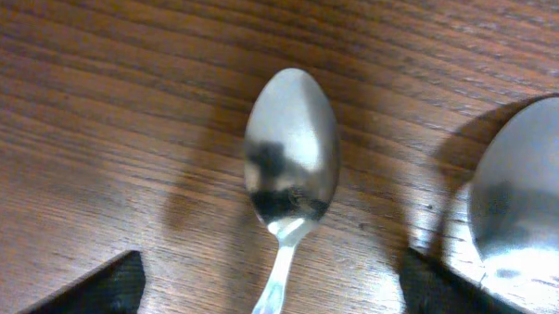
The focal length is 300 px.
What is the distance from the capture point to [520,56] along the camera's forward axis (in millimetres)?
72

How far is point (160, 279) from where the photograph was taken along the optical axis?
0.363ft

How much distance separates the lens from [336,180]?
8.2 cm

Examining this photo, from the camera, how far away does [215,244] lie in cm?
10.2

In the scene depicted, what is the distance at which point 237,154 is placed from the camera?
0.289ft

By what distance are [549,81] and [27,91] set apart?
0.462ft

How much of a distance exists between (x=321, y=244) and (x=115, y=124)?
74 mm

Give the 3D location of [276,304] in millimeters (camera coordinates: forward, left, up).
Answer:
(106, 1, -52)

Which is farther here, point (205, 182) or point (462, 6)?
point (205, 182)

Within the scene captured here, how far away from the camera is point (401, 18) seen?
7.2 centimetres

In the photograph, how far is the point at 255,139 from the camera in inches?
3.01

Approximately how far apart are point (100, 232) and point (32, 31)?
66 mm

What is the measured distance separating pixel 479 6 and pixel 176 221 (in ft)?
0.34

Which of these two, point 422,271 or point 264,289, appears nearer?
point 422,271

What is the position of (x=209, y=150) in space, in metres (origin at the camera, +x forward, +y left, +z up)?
(0.089, 0.021, 0.002)

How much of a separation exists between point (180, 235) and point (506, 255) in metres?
0.09

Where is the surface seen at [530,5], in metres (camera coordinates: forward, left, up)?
(0.068, -0.056, 0.034)

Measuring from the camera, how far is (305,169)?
0.247 feet

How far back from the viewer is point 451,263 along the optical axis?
95mm
